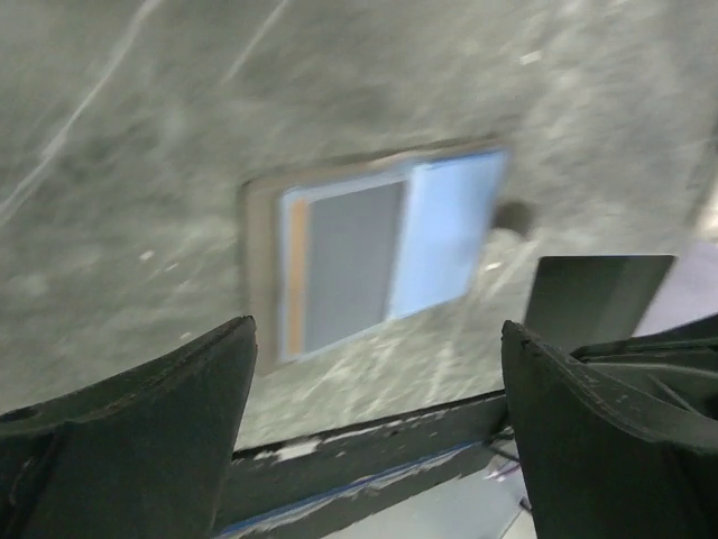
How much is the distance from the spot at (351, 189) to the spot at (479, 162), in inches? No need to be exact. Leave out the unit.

3

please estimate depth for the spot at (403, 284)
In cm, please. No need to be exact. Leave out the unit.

27

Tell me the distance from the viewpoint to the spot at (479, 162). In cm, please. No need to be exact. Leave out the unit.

26

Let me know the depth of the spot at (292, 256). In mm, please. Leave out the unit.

225

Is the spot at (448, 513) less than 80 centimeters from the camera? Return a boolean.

true

